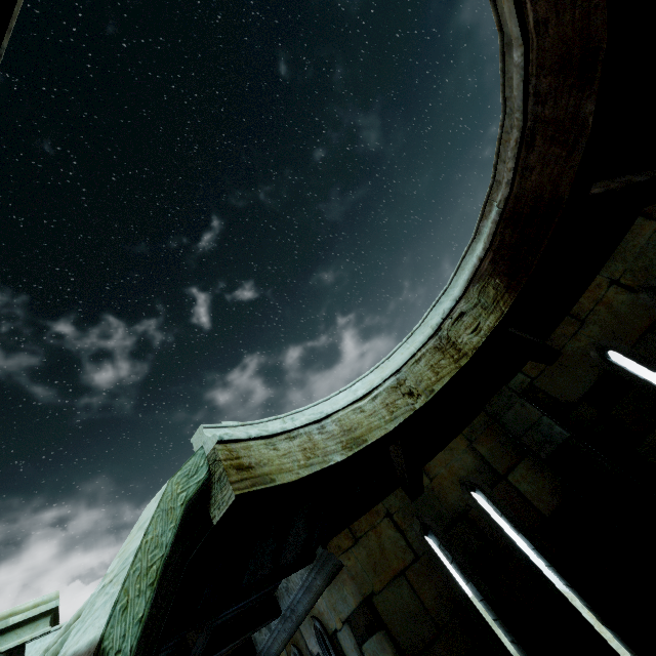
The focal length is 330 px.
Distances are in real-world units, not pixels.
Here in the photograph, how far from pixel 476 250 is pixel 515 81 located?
4.22 feet

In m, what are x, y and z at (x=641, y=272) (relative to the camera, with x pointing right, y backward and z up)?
(3.96, -4.15, 0.71)

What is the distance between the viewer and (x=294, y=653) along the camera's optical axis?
5277 mm

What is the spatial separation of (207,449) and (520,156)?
122 inches

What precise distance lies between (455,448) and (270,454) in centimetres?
374

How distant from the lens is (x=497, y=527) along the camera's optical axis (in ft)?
14.5

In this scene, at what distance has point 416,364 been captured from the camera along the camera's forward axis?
3141 millimetres

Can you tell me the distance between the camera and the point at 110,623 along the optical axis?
126 cm

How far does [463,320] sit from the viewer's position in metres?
3.01

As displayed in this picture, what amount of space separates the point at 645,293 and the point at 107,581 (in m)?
5.86

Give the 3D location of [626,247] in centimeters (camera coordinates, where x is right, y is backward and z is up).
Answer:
(385, -423, 104)

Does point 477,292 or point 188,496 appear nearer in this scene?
point 188,496

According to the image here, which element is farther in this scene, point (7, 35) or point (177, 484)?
point (177, 484)

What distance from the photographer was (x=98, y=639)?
1.19m

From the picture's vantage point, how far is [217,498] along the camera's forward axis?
2154mm

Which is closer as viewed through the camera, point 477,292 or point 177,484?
point 177,484

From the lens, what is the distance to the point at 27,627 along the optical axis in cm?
292

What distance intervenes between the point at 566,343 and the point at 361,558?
421cm

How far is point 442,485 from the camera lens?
16.3ft

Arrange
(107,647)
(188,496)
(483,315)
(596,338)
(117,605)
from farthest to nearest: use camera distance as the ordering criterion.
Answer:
(596,338) → (483,315) → (188,496) → (117,605) → (107,647)

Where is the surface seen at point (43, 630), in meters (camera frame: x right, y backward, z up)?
(-2.55, -2.94, -2.71)

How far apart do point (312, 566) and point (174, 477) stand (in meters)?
3.65

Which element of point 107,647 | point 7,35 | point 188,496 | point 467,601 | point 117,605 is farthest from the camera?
point 467,601
